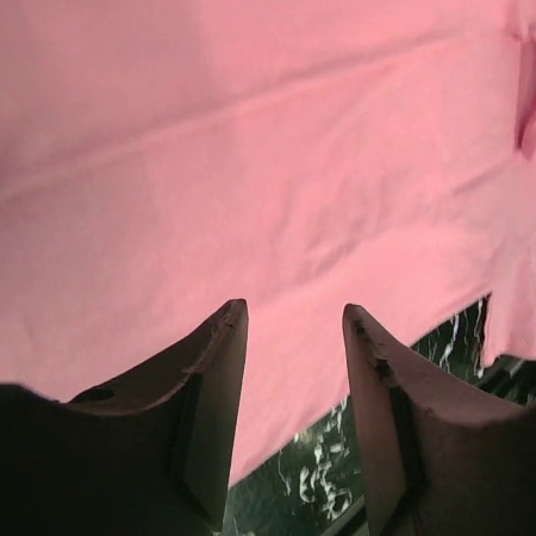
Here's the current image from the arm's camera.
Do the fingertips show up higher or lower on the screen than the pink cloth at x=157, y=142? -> Lower.
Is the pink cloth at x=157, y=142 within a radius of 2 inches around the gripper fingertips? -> No.
